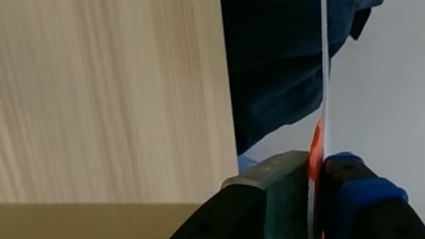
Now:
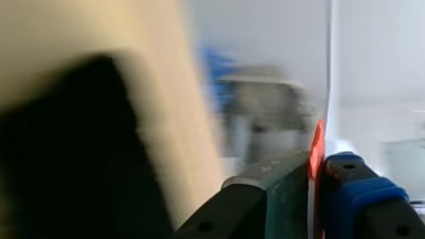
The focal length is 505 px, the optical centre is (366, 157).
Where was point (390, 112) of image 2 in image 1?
hidden
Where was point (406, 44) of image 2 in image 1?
out of view
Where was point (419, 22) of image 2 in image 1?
out of view
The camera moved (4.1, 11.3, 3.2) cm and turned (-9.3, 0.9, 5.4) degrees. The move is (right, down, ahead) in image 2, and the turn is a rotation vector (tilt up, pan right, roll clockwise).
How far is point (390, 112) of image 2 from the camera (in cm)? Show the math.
In image 1: hidden, so can't triangulate
Estimated depth: about 254.3 cm
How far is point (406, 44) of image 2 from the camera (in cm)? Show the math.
In image 1: out of view, so can't triangulate
Estimated depth: about 200.2 cm
